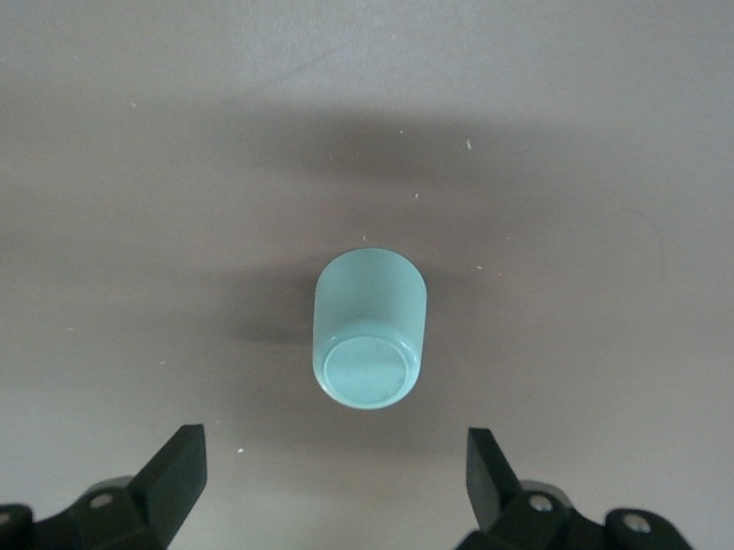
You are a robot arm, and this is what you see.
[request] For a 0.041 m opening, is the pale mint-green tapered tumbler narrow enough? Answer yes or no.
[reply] No
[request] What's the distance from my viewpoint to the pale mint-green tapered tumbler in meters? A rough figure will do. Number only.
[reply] 0.25
